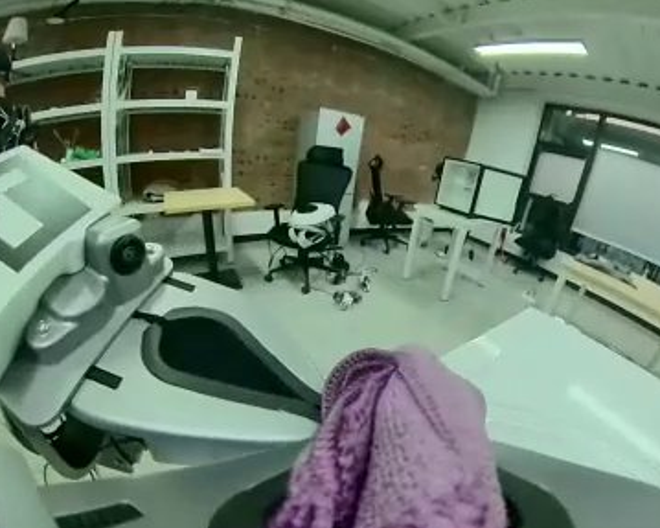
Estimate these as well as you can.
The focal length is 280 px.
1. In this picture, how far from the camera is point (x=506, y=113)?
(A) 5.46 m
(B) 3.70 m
(B)
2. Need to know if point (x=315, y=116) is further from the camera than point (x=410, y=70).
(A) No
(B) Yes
(A)
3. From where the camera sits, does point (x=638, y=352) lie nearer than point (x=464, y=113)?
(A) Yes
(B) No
(A)
